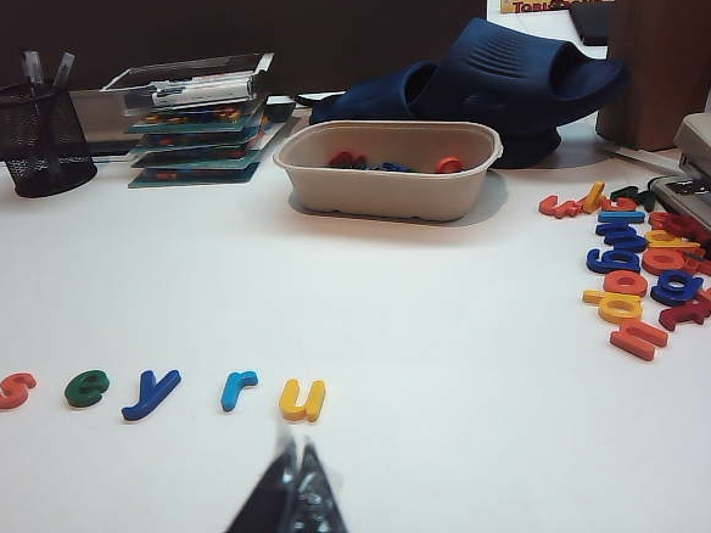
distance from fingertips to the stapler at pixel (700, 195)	43.1 cm
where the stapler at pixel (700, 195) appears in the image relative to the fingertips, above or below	above
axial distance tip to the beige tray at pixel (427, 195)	32.1 cm
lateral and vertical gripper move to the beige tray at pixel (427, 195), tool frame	6.3 cm to the right, 11.2 cm down
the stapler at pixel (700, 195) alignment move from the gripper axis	26.8 cm to the right, 11.0 cm down
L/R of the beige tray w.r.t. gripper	right
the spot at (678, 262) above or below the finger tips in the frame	above
